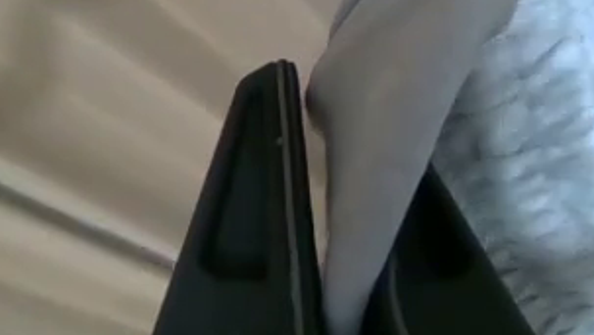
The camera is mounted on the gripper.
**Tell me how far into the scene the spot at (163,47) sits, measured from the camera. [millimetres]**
approximately 736 mm

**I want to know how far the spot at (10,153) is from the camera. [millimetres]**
approximately 651 mm

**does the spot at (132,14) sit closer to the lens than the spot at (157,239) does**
yes

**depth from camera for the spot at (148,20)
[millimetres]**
approximately 726 mm

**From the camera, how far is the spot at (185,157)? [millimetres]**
approximately 846 mm

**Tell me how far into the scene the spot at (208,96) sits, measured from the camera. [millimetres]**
approximately 786 mm

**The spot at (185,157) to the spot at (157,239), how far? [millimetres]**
approximately 114 mm

